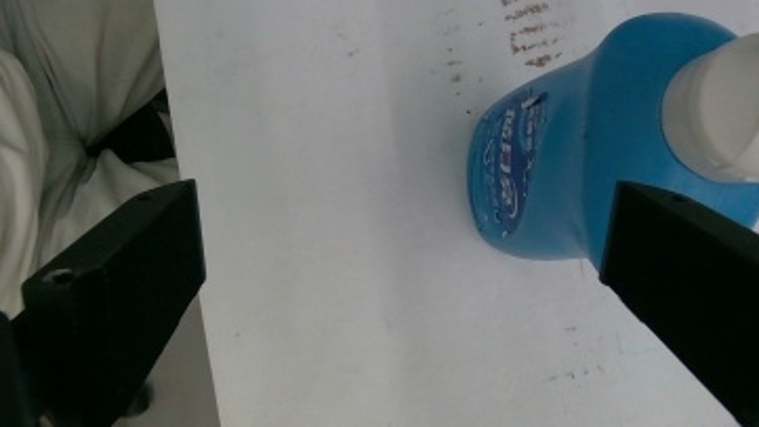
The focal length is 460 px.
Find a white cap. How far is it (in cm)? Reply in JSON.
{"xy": [734, 95], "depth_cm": 9.6}
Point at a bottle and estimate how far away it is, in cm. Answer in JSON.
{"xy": [669, 114], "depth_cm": 11.0}
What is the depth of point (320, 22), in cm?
29.6
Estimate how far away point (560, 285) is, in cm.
28.3
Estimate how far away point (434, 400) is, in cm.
27.9
